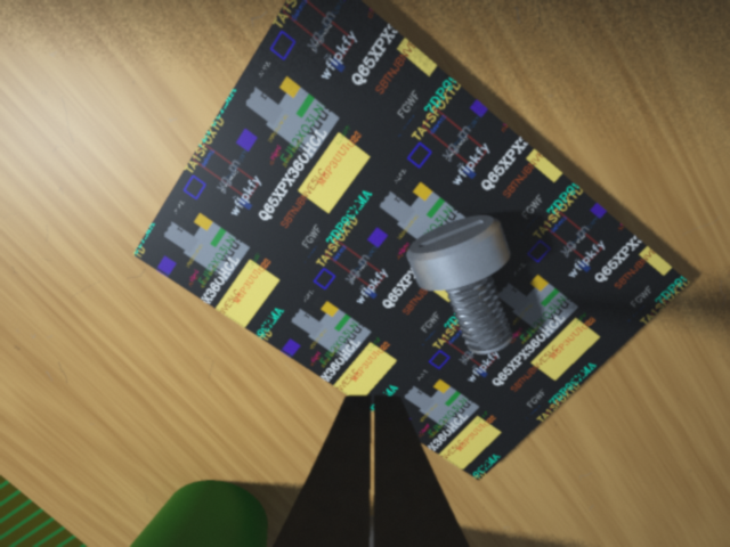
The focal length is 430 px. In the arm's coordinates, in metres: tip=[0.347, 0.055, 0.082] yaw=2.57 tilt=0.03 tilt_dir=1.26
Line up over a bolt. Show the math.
Bolt: pixel (463, 268)
Where the gripper would land: (372, 284)
Gap right in the picture ≈ 0.033 m
Gap up in the picture ≈ 0.020 m
Picture right, in the arm's axes = (cos(yaw), sin(yaw)) = (cos(2.57), sin(2.57)) = (-0.841, 0.541)
Picture up, in the arm's axes = (-sin(yaw), cos(yaw)) = (-0.541, -0.841)
Move = gap right * picture right + gap up * picture up = 0.033 * (-0.841, 0.541) + 0.020 * (-0.541, -0.841) = (-0.039, 0.001) m
Goal = tip + move = (0.347, 0.055) + (-0.039, 0.001) = (0.308, 0.056) m
Distance to move = sqrt((-0.039)^2 + 0.001^2) = 0.039 m
Lined up before moving (within 0.02 m)? 0.039 >= 0.02, so no
